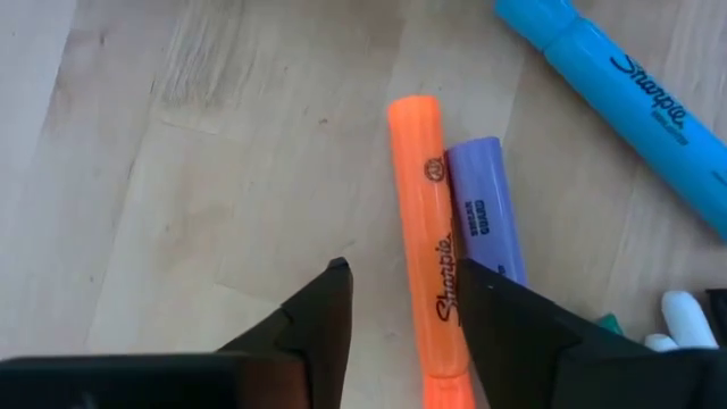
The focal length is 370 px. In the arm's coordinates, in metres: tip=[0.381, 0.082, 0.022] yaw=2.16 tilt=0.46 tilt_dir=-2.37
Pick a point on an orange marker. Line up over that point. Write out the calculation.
Orange marker: at (431, 250)
Where the gripper would land: (400, 269)
Gap right in the image ~ 0.009 m
Gap up in the image ~ 0.007 m
Image right, in the arm's axes = (cos(yaw), sin(yaw)) = (cos(2.16), sin(2.16)) = (-0.556, 0.831)
Image up, in the arm's axes = (-sin(yaw), cos(yaw)) = (-0.831, -0.556)
Move = gap right * image right + gap up * image up = 0.009 * (-0.556, 0.831) + 0.007 * (-0.831, -0.556) = (-0.011, 0.004) m
New position = tip + move = (0.381, 0.082) + (-0.011, 0.004) = (0.370, 0.086) m
Distance to move = sqrt((-0.011)**2 + 0.004**2) = 0.012 m
Lined up before the move (within 0.02 m)? 0.012 < 0.02, so yes
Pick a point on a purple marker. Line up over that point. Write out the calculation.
Purple marker: at (483, 222)
Where the gripper would land: (400, 269)
Gap right in the image ~ 0.026 m
Gap up in the image ~ 0.015 m
Image right, in the arm's axes = (cos(yaw), sin(yaw)) = (cos(2.16), sin(2.16)) = (-0.556, 0.831)
Image up, in the arm's axes = (-sin(yaw), cos(yaw)) = (-0.831, -0.556)
Move = gap right * image right + gap up * image up = 0.026 * (-0.556, 0.831) + 0.015 * (-0.831, -0.556) = (-0.027, 0.013) m
New position = tip + move = (0.381, 0.082) + (-0.027, 0.013) = (0.354, 0.095) m
Distance to move = sqrt((-0.027)**2 + 0.013**2) = 0.030 m
Lined up before the move (within 0.02 m)? 0.030 >= 0.02, so no
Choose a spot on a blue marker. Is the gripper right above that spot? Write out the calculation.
Blue marker: at (619, 84)
Where the gripper would land: (400, 269)
Gap right in the image ~ 0.069 m
Gap up in the image ~ 0.058 m
Image right, in the arm's axes = (cos(yaw), sin(yaw)) = (cos(2.16), sin(2.16)) = (-0.556, 0.831)
Image up, in the arm's axes = (-sin(yaw), cos(yaw)) = (-0.831, -0.556)
Move = gap right * image right + gap up * image up = 0.069 * (-0.556, 0.831) + 0.058 * (-0.831, -0.556) = (-0.087, 0.025) m
New position = tip + move = (0.381, 0.082) + (-0.087, 0.025) = (0.294, 0.107) m
Distance to move = sqrt((-0.087)**2 + 0.025**2) = 0.091 m
Lined up (within 0.02 m)? 0.091 >= 0.02, so no
